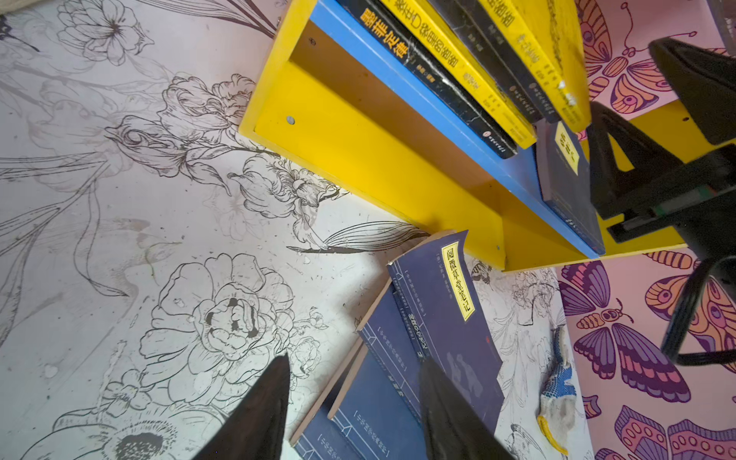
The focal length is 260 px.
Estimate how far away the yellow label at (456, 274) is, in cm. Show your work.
True size ≈ 9.1 cm
Edges: (449, 245), (467, 318)
Apparent size = √((467 - 449)² + (318 - 245)²) = 75 px
Depth = focal length · true size / apparent size = 260 · 9.1 / 75 = 31.5 cm
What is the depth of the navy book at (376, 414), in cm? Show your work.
True size ≈ 6.4 cm
Edges: (344, 436), (402, 398)
Apparent size = √((402 - 344)² + (436 - 398)²) = 69 px
Depth = focal length · true size / apparent size = 260 · 6.4 / 69 = 24.1 cm
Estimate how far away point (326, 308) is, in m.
0.258
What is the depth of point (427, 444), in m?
0.086
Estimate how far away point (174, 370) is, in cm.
17.9
